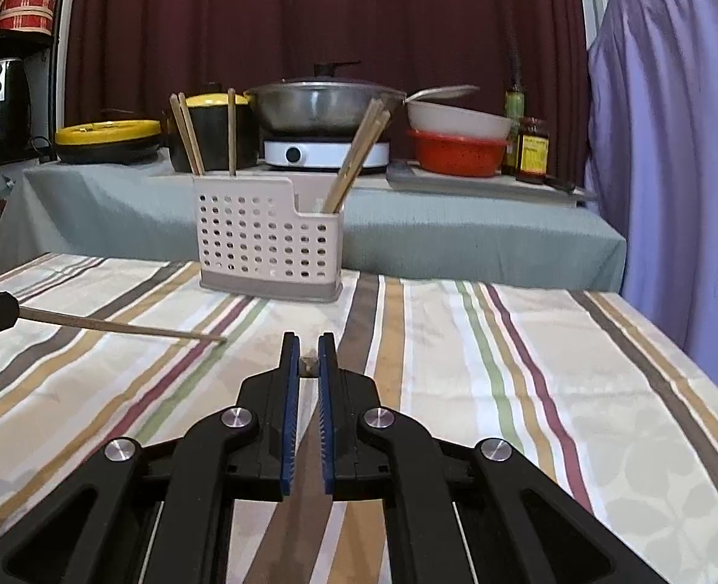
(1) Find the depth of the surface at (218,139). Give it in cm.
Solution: 69.4 cm
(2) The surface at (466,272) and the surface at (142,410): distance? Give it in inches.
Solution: 19.4 in
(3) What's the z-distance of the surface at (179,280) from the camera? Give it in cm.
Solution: 47.9 cm
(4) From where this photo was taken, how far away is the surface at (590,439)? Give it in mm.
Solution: 232 mm
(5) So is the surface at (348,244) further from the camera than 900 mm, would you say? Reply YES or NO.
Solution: NO
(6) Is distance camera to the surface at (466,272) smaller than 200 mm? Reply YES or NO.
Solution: NO
